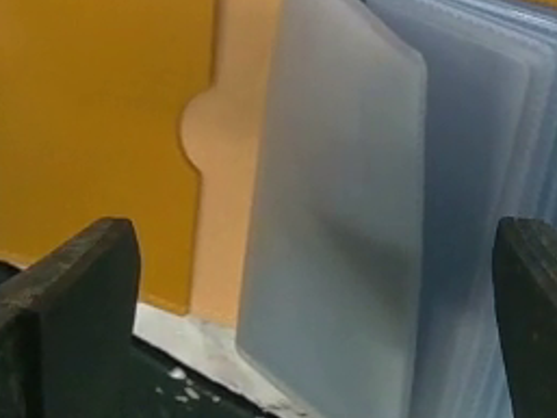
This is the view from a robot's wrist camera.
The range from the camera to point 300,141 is 0.178m.
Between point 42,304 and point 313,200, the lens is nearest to point 42,304.
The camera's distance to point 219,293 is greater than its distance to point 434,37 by 0.073m.
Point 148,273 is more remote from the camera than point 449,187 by 0.071m.
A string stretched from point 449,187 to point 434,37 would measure 0.026m.
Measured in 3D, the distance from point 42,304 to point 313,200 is 0.078m.
